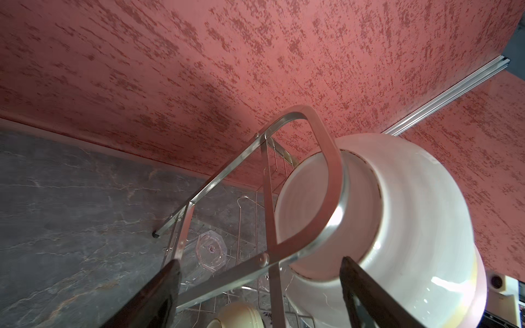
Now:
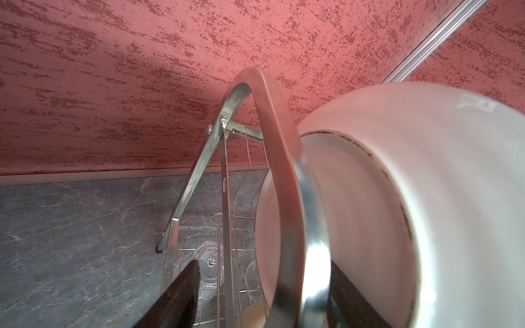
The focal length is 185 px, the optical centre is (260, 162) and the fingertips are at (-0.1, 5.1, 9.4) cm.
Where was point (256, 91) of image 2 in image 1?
[312, 117]
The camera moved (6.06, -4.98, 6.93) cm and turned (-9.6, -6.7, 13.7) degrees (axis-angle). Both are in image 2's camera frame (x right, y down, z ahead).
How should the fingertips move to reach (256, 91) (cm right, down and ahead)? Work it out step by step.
Match in image 1: (312, 117)
Lens distortion: small
With the camera's turn undone = (312, 117) rotated by (9.6, 6.7, -13.7) degrees = (323, 65)
Disparity in x = 323 − 256 = 67 px
Pixels from centre = 323 − 260 = 63 px
Depth = (focal length × move right − pixels from centre × move ahead) ÷ disparity = (185 × 6.06 − 63 × 6.93) ÷ 67 = (1121.1 − 436.59) ÷ 67 = 684.51 ÷ 67 = 10.2 cm
Right of the camera ≈ -0.2 cm
Down from the camera ≈ -3.7 cm
Offset = (right, down, depth) − fingertips = (-0.2, -3.7, 10.2) − (-0.1, 5.1, 9.4) = (-0.1, -8.8, 0.8) cm
Would the fingertips close on that exact spot? no
